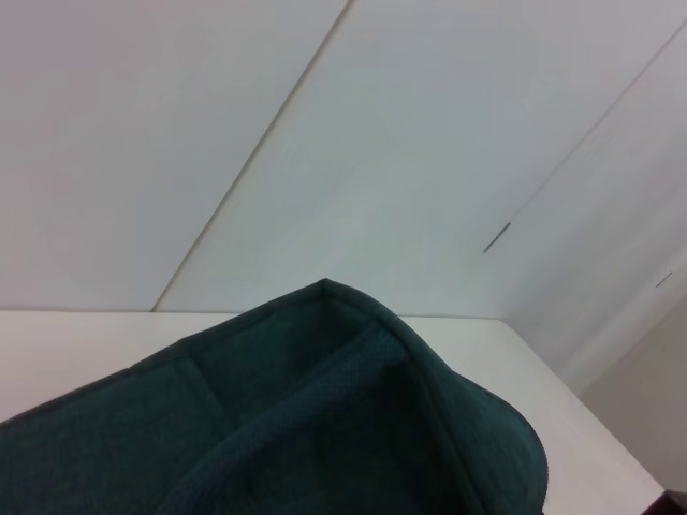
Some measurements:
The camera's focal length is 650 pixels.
Guess how far pixel (284, 201) is from the lens. Reply in plain English.
It's roughly 459 mm from the lens.
What is the depth separation between pixel (356, 59) and pixel (584, 427), the farther of the two? Reply in plain English.
Estimated 398 mm.
Between pixel (666, 441) and pixel (402, 18), which is at greater depth? Reply in plain English.
Farther: pixel (666, 441)
Compared with pixel (81, 235), is pixel (462, 138) closer to the camera? True or false?
false
Distance between pixel (356, 59) and pixel (81, 235) please
Reply in plain English.
I'd say 194 mm.
